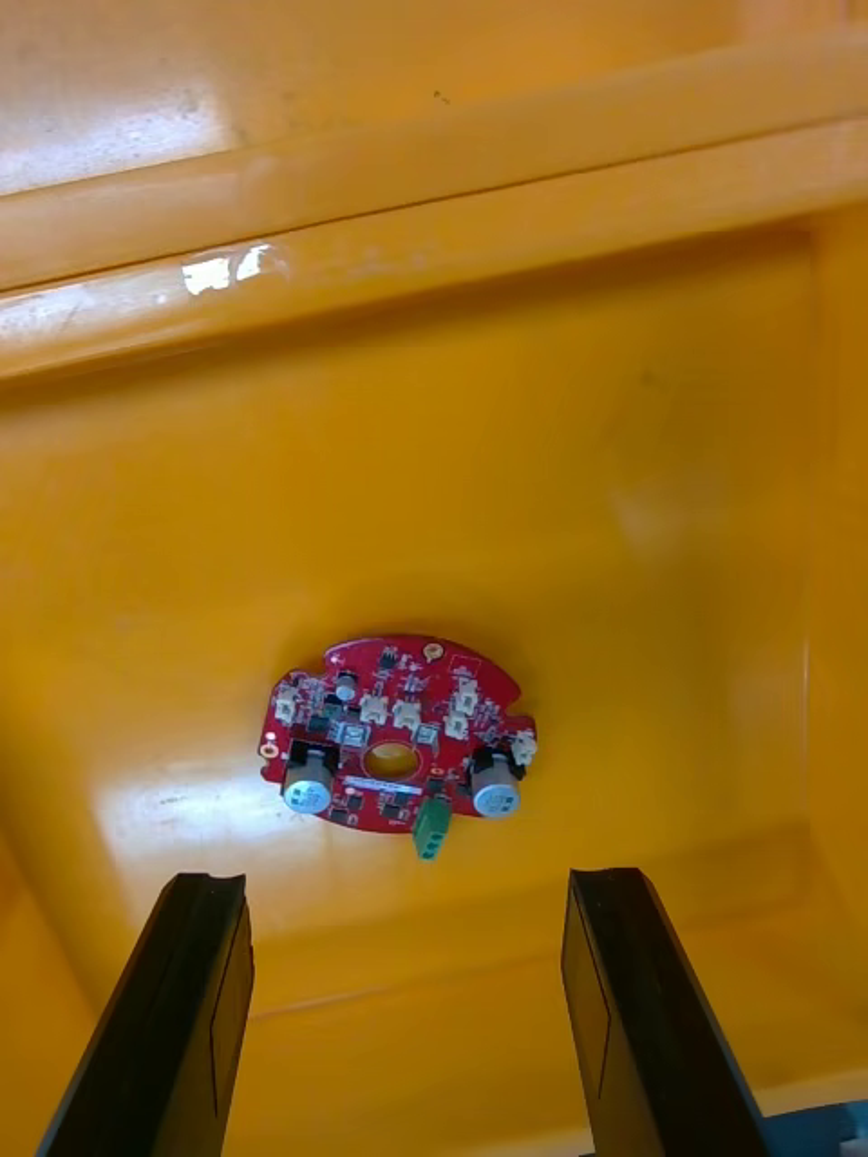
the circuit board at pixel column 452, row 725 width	4 in
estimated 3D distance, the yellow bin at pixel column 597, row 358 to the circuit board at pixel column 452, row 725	5 in
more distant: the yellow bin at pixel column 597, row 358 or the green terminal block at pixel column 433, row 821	The green terminal block
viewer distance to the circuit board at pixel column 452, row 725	9 in
